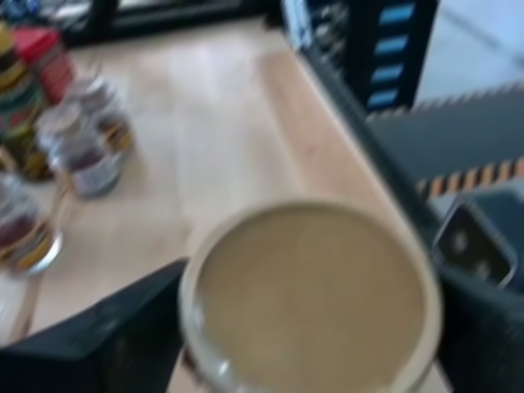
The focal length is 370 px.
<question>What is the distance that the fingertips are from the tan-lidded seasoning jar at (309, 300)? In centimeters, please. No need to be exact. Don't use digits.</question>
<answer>two centimetres</answer>
